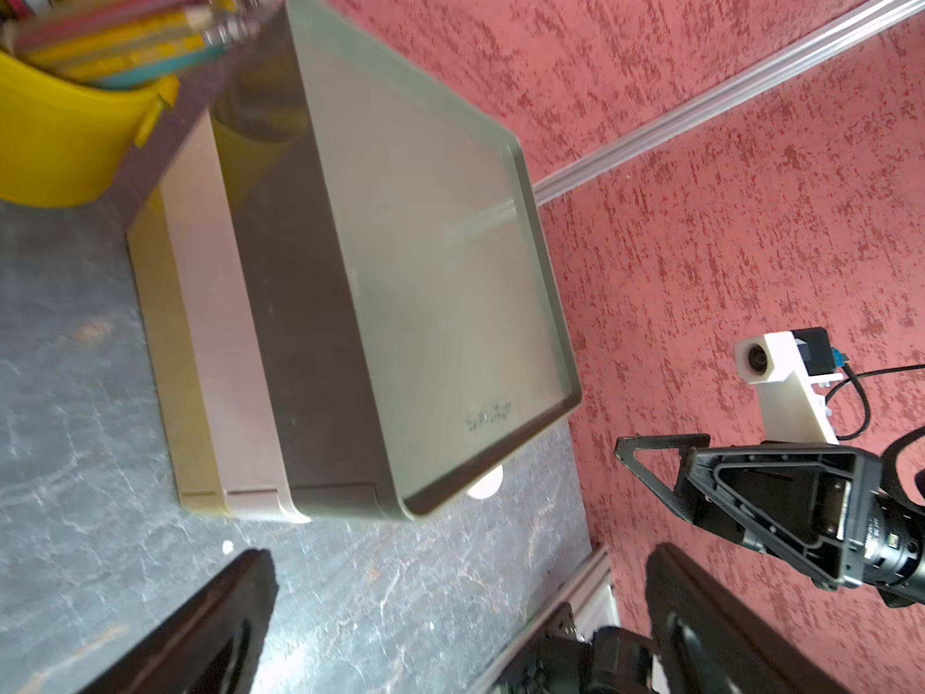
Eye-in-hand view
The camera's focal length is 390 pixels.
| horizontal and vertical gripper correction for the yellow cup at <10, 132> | left by 22.0 cm and up by 8.8 cm |
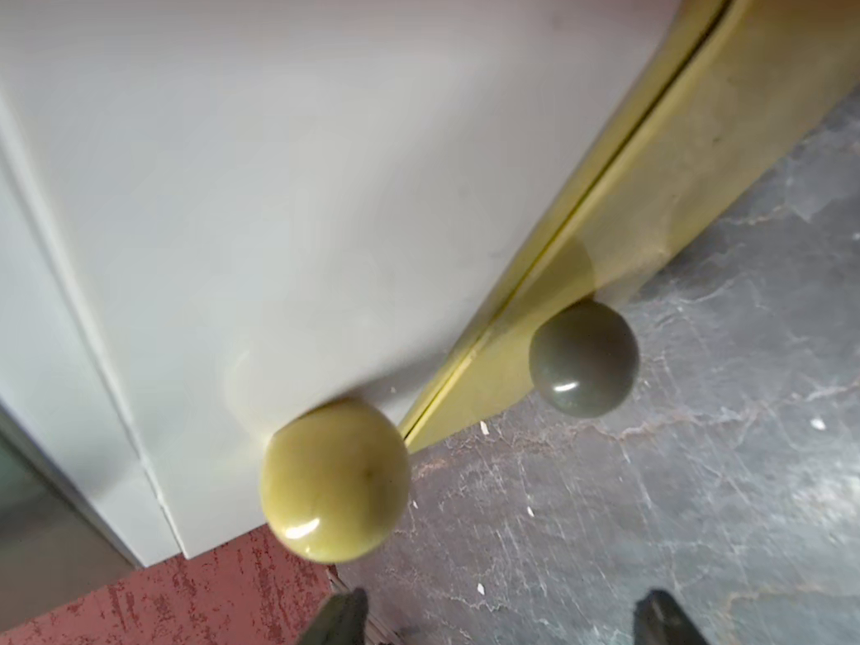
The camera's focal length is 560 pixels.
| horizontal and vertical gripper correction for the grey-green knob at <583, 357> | right by 2.2 cm and up by 1.8 cm |
